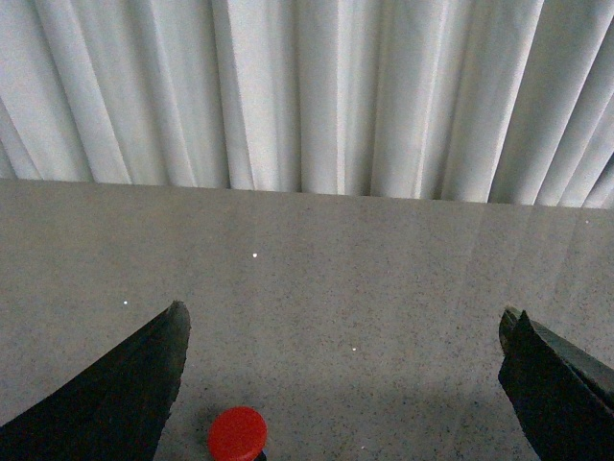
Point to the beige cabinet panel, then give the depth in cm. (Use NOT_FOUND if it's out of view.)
NOT_FOUND
